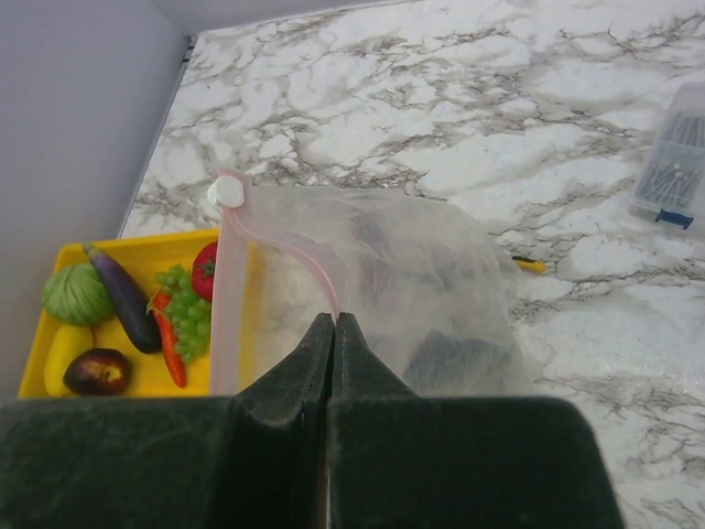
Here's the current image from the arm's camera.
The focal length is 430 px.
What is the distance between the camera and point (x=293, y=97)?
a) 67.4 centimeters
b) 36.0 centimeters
a
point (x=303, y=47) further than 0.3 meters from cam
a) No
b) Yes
b
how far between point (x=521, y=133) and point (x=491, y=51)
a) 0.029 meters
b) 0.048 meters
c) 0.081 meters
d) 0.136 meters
d
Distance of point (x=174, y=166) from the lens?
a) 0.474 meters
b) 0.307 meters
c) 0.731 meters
c
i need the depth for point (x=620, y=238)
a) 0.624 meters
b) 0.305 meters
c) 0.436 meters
c
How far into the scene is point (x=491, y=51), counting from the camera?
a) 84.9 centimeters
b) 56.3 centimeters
b
